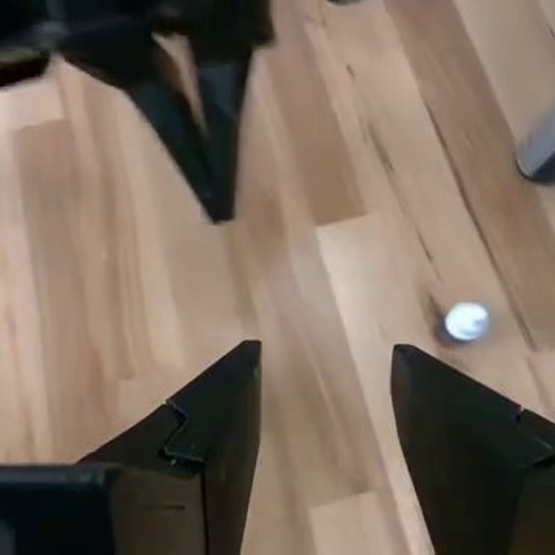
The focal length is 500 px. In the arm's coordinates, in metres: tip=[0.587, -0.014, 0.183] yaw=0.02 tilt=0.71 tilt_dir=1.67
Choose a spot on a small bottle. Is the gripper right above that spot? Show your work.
Small bottle: at (466, 321)
Where the gripper would land: (333, 425)
Error right in the picture ≈ 0.062 m
Error up in the picture ≈ 0.043 m
Picture right, in the arm's axes = (cos(yaw), sin(yaw)) = (cos(0.02), sin(0.02)) = (1.000, 0.020)
Picture up, in the arm's axes = (-sin(yaw), cos(yaw)) = (-0.020, 1.000)
Move = error right × picture right + error up × picture up = 0.062 × (1.000, 0.020) + 0.043 × (-0.020, 1.000) = (0.061, 0.044) m
New position = tip + move = (0.587, -0.014) + (0.061, 0.044) = (0.648, 0.030) m
Distance to move = √(0.061² + 0.044²) = 0.075 m
Lined up (within 0.02 m)? 0.075 ≥ 0.02, so no
